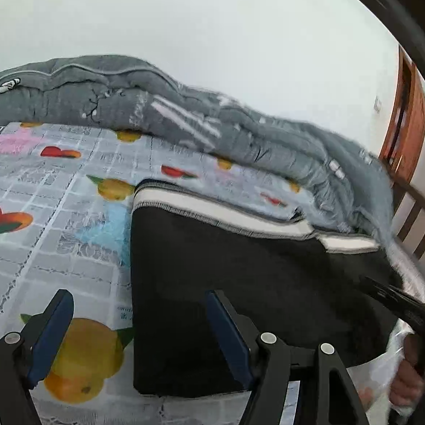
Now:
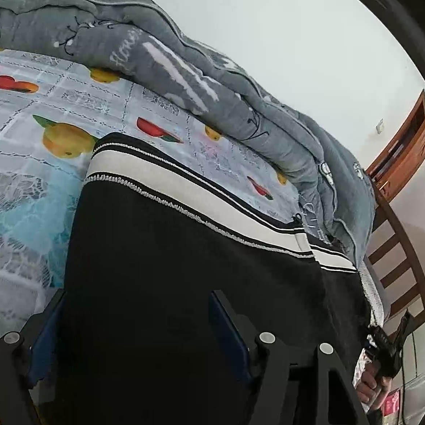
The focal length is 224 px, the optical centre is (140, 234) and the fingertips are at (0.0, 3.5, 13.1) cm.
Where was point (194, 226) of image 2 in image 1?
[214, 229]
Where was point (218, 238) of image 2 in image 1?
[231, 235]
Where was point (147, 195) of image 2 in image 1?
[174, 213]
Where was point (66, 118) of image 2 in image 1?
[109, 175]
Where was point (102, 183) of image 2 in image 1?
[144, 209]
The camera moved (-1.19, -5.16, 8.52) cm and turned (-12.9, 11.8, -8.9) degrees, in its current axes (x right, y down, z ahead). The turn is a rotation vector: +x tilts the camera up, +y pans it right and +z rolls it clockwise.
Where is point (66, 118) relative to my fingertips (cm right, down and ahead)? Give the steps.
In image 1: (109, 175)
Lens distortion: too large to triangulate
Estimated depth ≈ 22.3 cm
Right of the camera ≈ -8.6 cm
Down from the camera ≈ -13.3 cm
From the fingertips = (right, down, depth) − fingertips = (-8.6, -13.3, 22.3) − (0.0, 3.5, 13.1) = (-8.6, -16.8, 9.2) cm
If I closed now, would that point be between the fingertips? no
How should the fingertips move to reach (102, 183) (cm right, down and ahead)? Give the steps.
In image 1: (144, 209)
Lens distortion: small
With the camera's turn undone = (144, 209) rotated by (12.9, -11.8, 8.9) degrees = (105, 152)
Parallax in y = 152 − 183 = -31 px
Pixels from centre = 152 − 234 = -82 px
Depth = (focal length × move down − pixels from centre × move ahead) / parallax = (224 × (-5.16) − (-82) × 8.52) / (-31) = (-1155.84 − (-698.64)) / (-31) = -457.2 / (-31) = 14.7 cm
Right of the camera = (x − centre x) × depth / focal length = (102 − 140) × 14.7 / 224 = -2.5 cm
Down from the camera = (y − centre y) × depth / focal length = (183 − 234) × 14.7 / 224 = -3.3 cm
From the fingertips = (right, down, depth) − fingertips = (-2.5, -3.3, 14.7) − (0.0, 3.5, 13.1) = (-2.5, -6.8, 1.6) cm
If I closed now, would that point be between the fingertips? no
